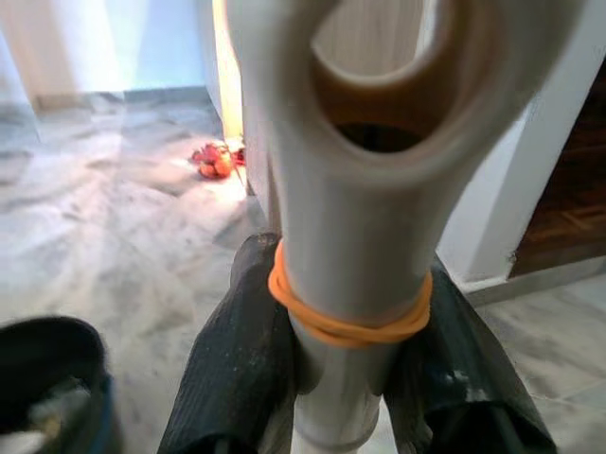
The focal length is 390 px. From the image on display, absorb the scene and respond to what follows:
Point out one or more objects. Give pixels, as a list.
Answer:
- broom handle (350,227)

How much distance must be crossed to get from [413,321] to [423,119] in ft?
0.12

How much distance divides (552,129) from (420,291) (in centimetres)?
95.4

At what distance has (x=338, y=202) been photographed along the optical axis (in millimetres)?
64

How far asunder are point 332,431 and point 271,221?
1.20 m

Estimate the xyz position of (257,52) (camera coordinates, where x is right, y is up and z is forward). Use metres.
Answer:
(-0.007, 0.025, 0.058)

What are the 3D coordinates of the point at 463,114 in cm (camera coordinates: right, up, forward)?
(2.5, 1.7, 6.2)

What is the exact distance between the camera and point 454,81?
0.06 m

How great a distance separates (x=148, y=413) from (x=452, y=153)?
0.98 meters

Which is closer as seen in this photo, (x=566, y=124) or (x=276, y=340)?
(x=276, y=340)

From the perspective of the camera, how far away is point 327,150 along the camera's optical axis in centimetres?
6.2

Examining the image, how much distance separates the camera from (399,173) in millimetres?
61

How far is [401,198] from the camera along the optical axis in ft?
0.20

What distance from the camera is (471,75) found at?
60 millimetres

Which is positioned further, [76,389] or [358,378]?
[76,389]

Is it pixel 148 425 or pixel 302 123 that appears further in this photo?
pixel 148 425

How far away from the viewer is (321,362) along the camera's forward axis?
67 mm

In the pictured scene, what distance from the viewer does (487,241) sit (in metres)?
0.97
